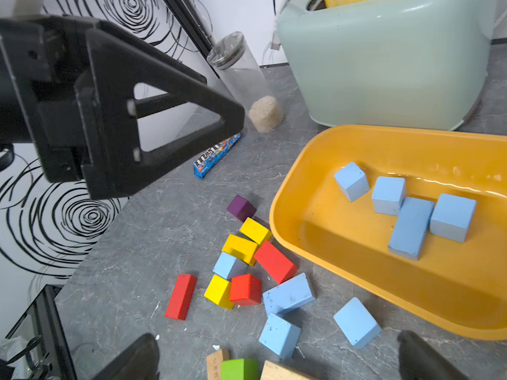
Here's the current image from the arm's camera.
**For the lone cube at (356, 321) and the yellow blocks to be equally far from the camera by moving only the lone cube at (356, 321), should the lone cube at (356, 321) go toward the camera or away from the camera? Return JSON.**
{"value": "away from the camera"}

**If a scanner read this picture from top to bottom, which of the green block at (239, 376) or the long blue brick at (289, 293) would get scanned last? Return JSON.**
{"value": "the green block"}

**If this image were shown on a transparent display and viewed from its front, is the yellow blocks to the right or left of the lone cube at (356, 321)? Return JSON.**
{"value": "left"}

**If a point cloud filter discards everything beyond a cutoff distance, which of the lone cube at (356, 321) or the yellow blocks could survive while the other is cut? Return JSON.**
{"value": "the lone cube"}

**To drag the yellow blocks away from the lone cube at (356, 321), should I pull it rightward in the picture? Return JSON.**
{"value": "no"}

